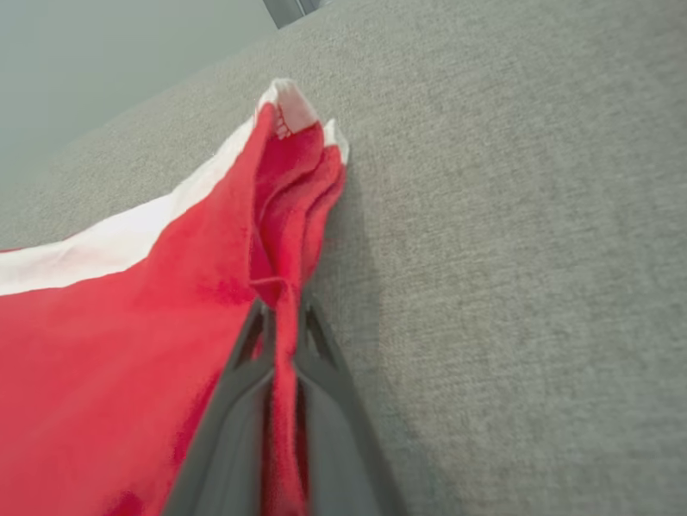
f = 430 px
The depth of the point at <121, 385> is 122 millimeters.
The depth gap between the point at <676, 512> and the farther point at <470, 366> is 24 millimeters.
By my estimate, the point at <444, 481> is 98 millimeters from the camera.
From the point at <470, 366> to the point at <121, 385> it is 101 millimeters.
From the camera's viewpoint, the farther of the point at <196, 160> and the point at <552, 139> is the point at <196, 160>.
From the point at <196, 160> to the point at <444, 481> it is 172 millimeters.
